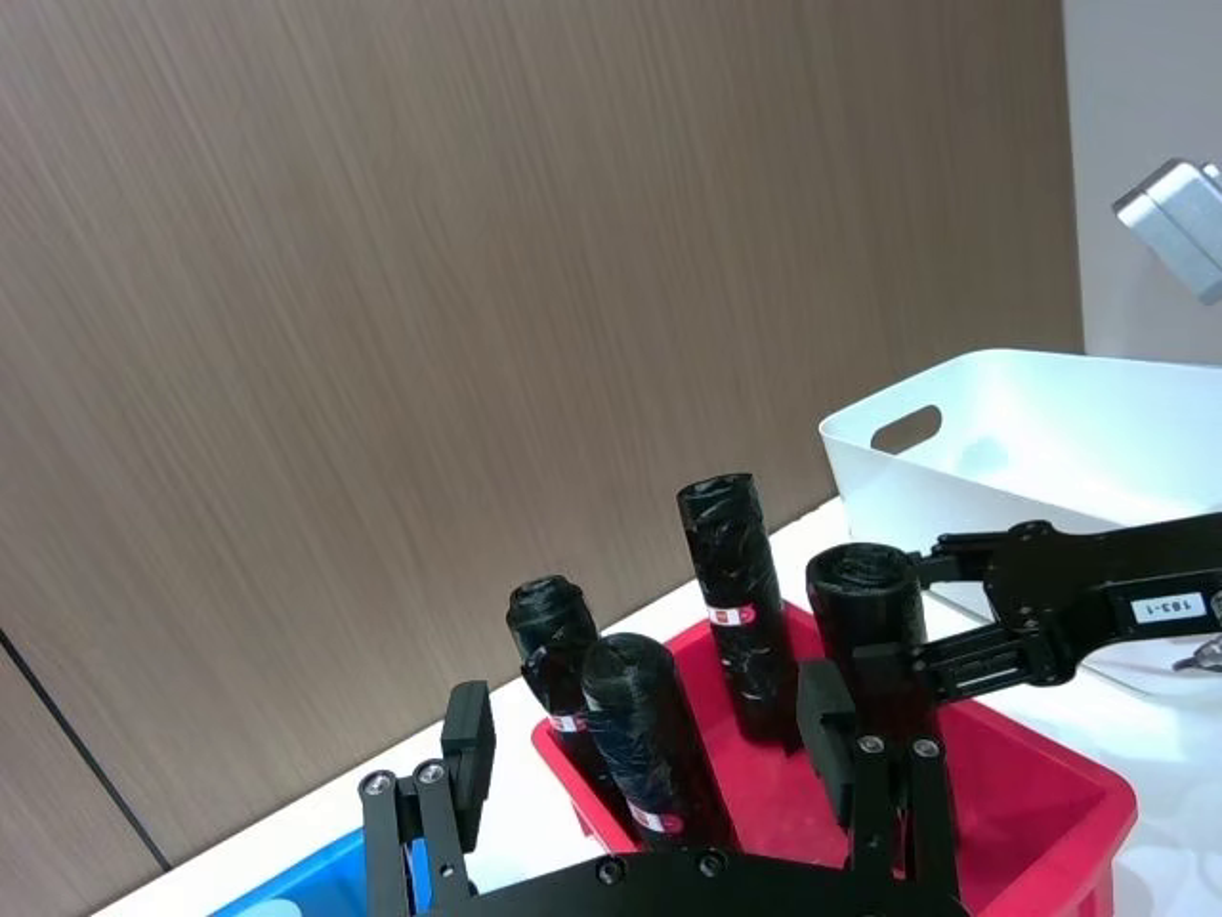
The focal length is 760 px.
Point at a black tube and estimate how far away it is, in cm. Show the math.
Position in the image: (642, 725)
Opposite edges: (610, 763), (697, 732)
Span in the image = √((697 − 610)² + (763 − 732)²) = 92 px
Physical span ≈ 3.8 cm
Distance = focal length × physical span ÷ span in the image = 760 × 3.8 ÷ 92 = 31.4 cm
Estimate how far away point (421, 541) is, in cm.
55.2
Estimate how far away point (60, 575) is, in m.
0.45
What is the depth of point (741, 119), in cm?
60.8
